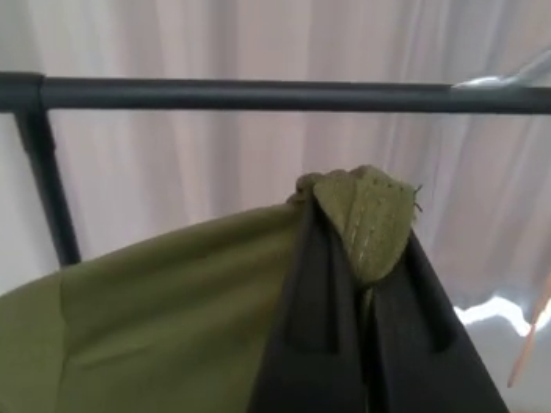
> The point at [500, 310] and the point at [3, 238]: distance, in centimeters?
Around 145.4 cm, point to point.
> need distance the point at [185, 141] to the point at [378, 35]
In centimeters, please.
Roughly 47.5 cm in a straight line.
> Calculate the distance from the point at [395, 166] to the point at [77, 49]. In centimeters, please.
My estimate is 74.0 cm.
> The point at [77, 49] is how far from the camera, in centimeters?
Its depth is about 103.5 cm.
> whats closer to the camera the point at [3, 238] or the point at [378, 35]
The nearer one is the point at [378, 35].
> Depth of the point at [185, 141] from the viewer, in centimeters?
Roughly 115.6 cm from the viewpoint.
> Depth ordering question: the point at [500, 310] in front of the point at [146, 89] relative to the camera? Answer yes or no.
no
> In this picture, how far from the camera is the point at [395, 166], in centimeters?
Estimated at 121.6 cm.
